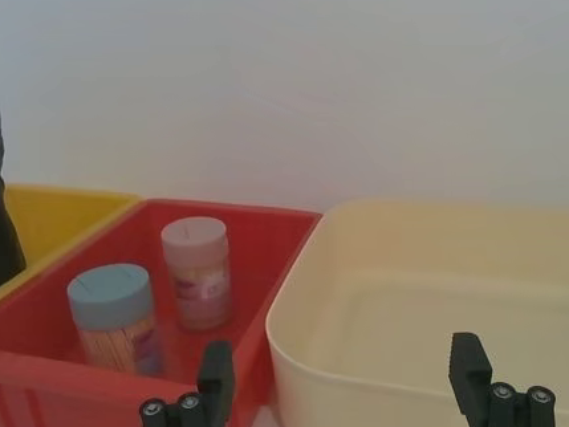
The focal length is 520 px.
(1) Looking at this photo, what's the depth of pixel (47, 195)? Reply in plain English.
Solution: Its depth is about 54.1 centimetres.
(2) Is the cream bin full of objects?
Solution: No, it looks empty.
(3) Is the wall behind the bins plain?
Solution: Yes, the wall behind the bins is plain.
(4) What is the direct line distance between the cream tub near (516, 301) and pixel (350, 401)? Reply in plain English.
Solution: About 24.1 centimetres, straight-line.
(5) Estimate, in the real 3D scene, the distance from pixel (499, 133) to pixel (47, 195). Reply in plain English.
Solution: Just about 44.3 centimetres.
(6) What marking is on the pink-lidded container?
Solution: It has a label with purple and pale areas on its side.
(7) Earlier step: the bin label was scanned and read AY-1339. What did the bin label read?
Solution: It read AY-1339.
